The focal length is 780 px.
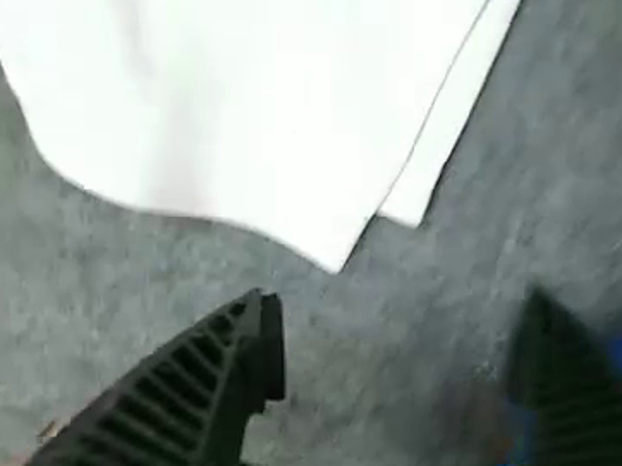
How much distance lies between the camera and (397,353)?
0.739 ft

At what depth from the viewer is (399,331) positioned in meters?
0.22

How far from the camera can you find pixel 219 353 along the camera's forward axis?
116mm

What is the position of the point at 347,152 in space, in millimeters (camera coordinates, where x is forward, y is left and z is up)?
(203, -10, 21)

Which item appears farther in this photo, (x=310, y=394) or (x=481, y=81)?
(x=310, y=394)

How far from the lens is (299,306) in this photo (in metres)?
0.22

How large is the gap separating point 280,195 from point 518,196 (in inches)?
2.50

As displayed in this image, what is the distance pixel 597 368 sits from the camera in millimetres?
107

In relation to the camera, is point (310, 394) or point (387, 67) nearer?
point (387, 67)

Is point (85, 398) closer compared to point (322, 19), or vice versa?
point (322, 19)

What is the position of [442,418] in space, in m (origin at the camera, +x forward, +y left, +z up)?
(0.232, -0.039, -0.055)

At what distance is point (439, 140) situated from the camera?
7.88 inches

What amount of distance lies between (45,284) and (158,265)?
1.28 inches

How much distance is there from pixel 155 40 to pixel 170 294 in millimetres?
71

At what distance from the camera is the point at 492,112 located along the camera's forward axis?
19.8 centimetres

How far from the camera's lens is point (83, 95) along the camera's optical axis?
0.20 m

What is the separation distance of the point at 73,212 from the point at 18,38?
4.7 centimetres

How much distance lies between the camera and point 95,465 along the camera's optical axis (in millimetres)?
93

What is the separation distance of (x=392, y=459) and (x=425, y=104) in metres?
0.11

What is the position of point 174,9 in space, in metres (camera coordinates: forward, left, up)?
(0.193, 0.034, 0.055)

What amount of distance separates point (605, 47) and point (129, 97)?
0.12 m
